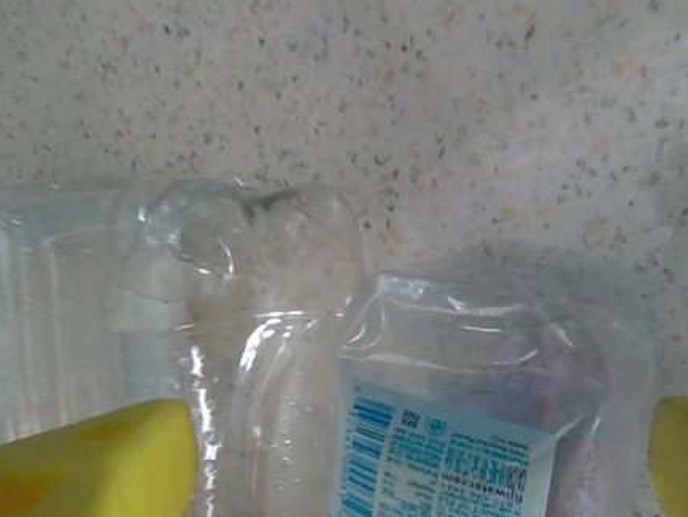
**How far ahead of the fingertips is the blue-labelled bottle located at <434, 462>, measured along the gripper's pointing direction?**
0.008 metres

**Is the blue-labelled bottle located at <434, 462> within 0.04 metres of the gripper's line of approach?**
Yes

